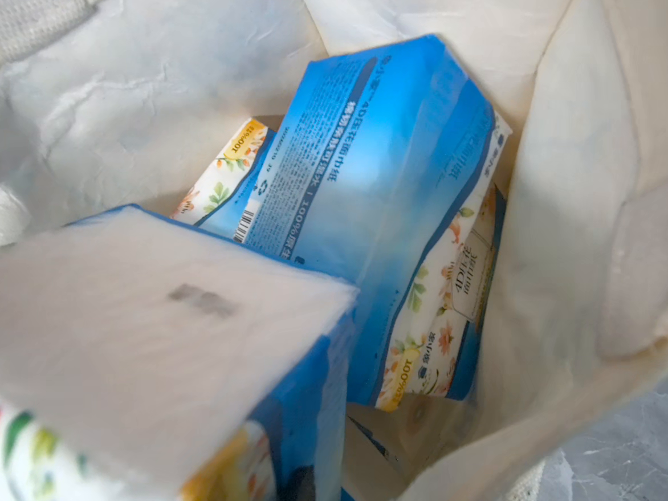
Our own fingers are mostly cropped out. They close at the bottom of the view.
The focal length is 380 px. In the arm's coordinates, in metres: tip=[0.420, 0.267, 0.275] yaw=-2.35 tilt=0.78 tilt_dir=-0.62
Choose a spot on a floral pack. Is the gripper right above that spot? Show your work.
Floral pack: pixel (82, 410)
Going straight down, the gripper lands at: (430, 427)
Offset right in the picture ≈ -0.049 m
Offset up in the picture ≈ 0.018 m
Picture right, in the arm's axes = (cos(yaw), sin(yaw)) = (cos(-2.35), sin(-2.35)) = (-0.703, -0.711)
Picture up, in the arm's axes = (-sin(yaw), cos(yaw)) = (0.711, -0.703)
Move = offset right × picture right + offset up × picture up = -0.049 × (-0.703, -0.711) + 0.018 × (0.711, -0.703) = (0.047, 0.022) m
New position = tip + move = (0.420, 0.267) + (0.047, 0.022) = (0.467, 0.289) m
Length of the move = √(0.047² + 0.022²) = 0.052 m
Lined up (within 0.02 m)? 0.052 ≥ 0.02, so no
